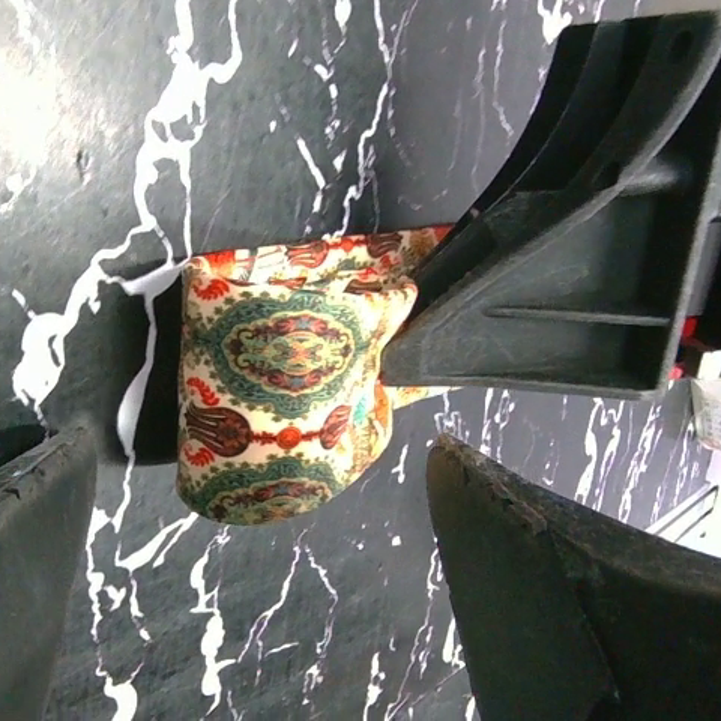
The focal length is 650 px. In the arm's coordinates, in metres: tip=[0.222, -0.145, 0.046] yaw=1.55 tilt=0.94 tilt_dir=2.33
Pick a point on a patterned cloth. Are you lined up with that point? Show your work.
Patterned cloth: at (283, 391)
Spot straight below the gripper: (221, 428)
Offset right in the picture ≈ 0.012 m
Offset up in the picture ≈ 0.009 m
Picture right, in the arm's axes = (cos(yaw), sin(yaw)) = (cos(1.55), sin(1.55)) = (0.021, 1.000)
Picture up, in the arm's axes = (-sin(yaw), cos(yaw)) = (-1.000, 0.021)
Move = offset right * picture right + offset up * picture up = 0.012 * (0.021, 1.000) + 0.009 * (-1.000, 0.021) = (-0.009, 0.012) m
Target = tip + move = (0.222, -0.145) + (-0.009, 0.012) = (0.213, -0.133) m
Distance to move = sqrt((-0.009)^2 + 0.012^2) = 0.015 m
Lined up (within 0.02 m)? 0.015 < 0.02, so yes
